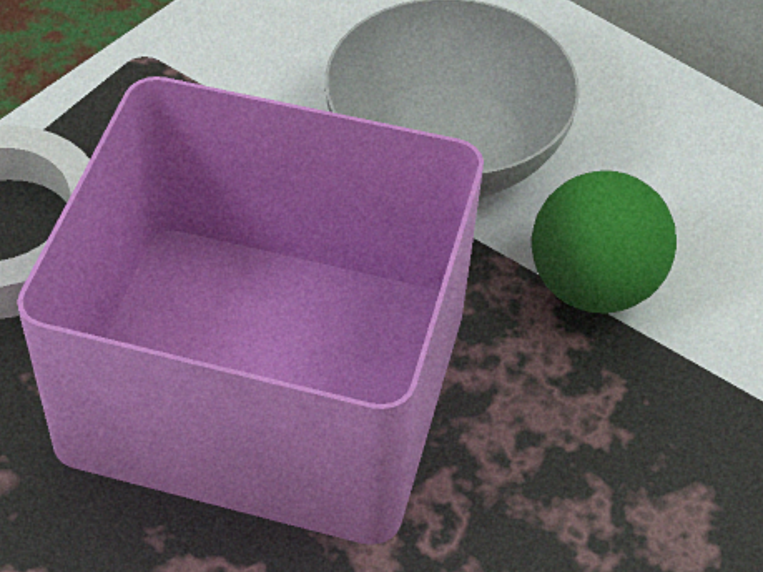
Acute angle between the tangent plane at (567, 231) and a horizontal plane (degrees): 49
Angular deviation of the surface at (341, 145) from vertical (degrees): 0
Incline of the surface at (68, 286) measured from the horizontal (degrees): 90
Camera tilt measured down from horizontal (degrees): 51
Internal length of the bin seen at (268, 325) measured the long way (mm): 159
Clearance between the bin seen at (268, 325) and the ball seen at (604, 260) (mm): 33
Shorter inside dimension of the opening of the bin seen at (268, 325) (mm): 143
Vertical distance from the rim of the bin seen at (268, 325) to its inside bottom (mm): 103
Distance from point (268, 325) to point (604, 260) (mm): 161
